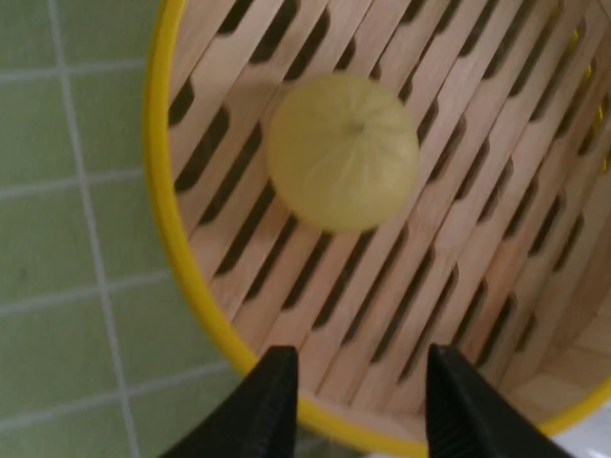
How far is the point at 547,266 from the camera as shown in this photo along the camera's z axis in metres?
0.249

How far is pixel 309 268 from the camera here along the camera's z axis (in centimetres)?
22.1

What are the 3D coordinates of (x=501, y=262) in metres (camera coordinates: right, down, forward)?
(0.085, 0.015, 0.245)

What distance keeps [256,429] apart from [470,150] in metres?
0.186

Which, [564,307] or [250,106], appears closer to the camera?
[250,106]

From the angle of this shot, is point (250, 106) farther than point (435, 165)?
No

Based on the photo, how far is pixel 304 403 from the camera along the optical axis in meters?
0.186

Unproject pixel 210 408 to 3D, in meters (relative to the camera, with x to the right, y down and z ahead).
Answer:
(-0.039, 0.074, 0.239)

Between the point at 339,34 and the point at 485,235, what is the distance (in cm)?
10.3

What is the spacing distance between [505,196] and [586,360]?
75 mm

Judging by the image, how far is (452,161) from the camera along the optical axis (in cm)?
23.8

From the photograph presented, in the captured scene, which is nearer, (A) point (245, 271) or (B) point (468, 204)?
(A) point (245, 271)

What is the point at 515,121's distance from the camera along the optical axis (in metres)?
0.246

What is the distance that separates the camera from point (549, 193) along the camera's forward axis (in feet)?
0.822

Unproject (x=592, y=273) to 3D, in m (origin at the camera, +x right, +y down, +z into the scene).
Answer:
(0.125, 0.020, 0.244)

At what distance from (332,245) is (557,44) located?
13.8 centimetres

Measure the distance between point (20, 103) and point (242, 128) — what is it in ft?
0.280

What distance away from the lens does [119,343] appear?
23.1cm

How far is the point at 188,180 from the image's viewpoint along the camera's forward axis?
209 millimetres

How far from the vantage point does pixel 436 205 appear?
0.774ft

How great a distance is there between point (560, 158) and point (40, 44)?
21.9 cm
